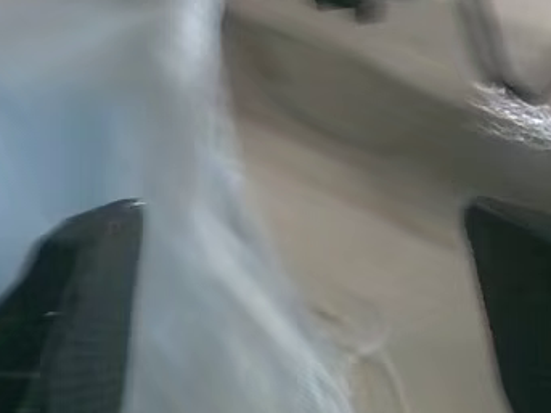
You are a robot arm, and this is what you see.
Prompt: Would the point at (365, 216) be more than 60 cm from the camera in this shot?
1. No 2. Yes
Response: 1

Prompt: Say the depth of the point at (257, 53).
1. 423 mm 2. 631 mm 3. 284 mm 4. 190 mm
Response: 3

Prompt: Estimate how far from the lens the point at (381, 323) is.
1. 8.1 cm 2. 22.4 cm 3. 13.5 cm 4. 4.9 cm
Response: 2

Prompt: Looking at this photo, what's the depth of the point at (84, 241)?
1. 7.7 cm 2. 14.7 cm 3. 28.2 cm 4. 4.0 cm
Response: 1

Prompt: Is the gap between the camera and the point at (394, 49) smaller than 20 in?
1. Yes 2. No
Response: 1

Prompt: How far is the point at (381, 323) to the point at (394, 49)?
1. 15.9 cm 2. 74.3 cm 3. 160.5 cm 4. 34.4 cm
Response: 1

